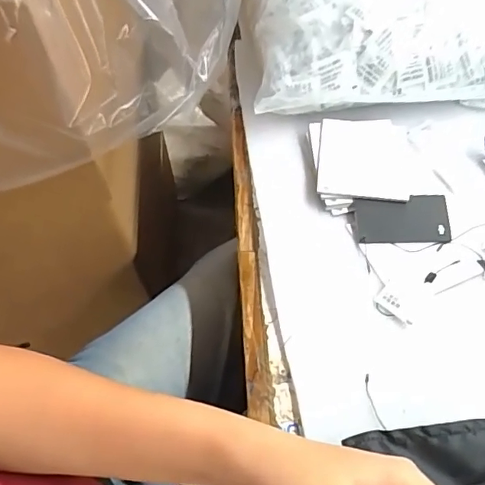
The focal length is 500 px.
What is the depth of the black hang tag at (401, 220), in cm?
49.6
